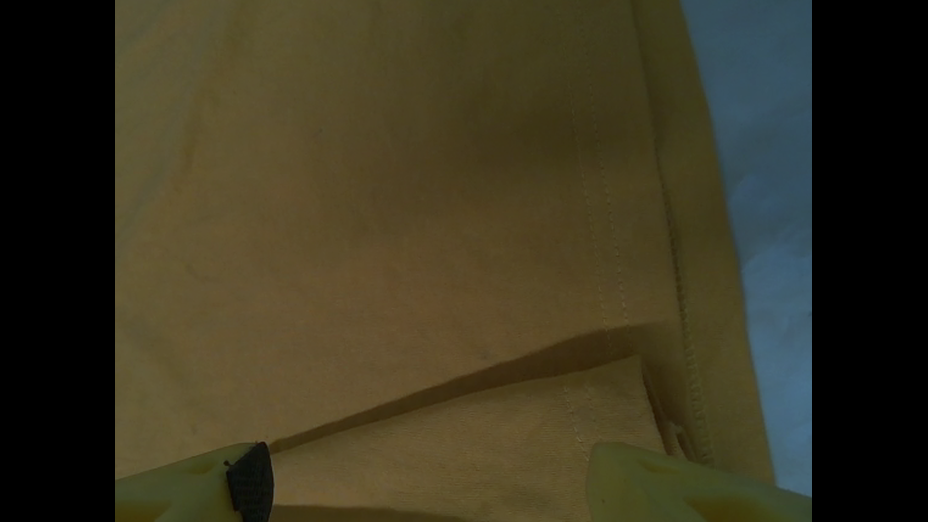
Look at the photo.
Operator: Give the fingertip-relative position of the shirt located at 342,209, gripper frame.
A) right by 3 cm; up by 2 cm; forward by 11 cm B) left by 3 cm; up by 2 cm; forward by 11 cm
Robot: B)
